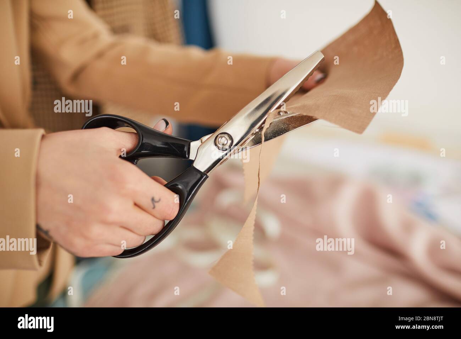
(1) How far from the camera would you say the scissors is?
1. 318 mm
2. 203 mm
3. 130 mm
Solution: 1. 318 mm
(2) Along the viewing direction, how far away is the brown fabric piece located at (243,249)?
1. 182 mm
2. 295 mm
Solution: 2. 295 mm
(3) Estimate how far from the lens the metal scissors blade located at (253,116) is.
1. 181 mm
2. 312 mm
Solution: 2. 312 mm
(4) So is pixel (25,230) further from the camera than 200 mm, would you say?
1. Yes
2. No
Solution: 1. Yes
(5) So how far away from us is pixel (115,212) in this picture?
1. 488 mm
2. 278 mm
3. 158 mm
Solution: 2. 278 mm
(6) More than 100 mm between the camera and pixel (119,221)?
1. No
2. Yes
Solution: 2. Yes
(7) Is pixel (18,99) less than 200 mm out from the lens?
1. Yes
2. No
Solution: 2. No
